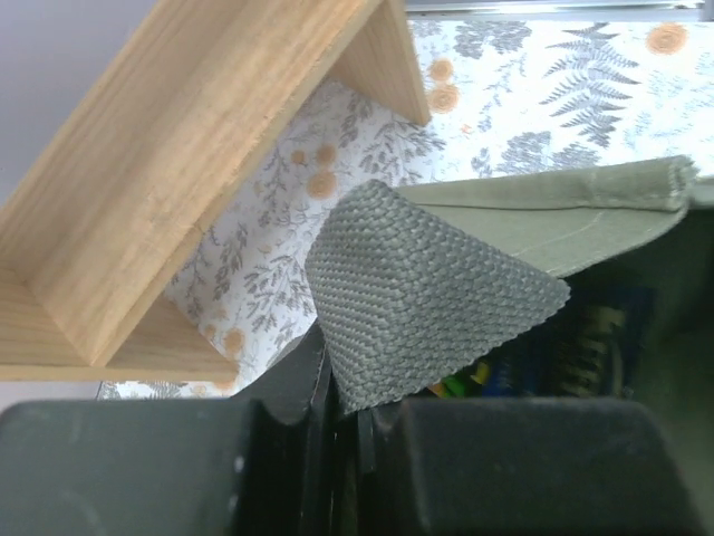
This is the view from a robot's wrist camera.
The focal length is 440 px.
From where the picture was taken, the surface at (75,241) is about 0.37 m away.
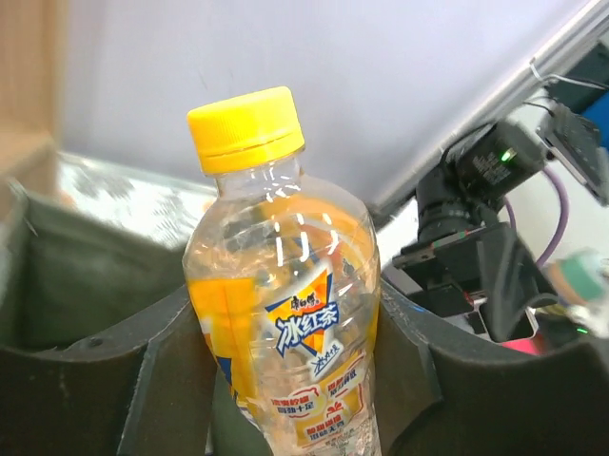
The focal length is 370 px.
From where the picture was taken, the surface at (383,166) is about 0.81 m away.
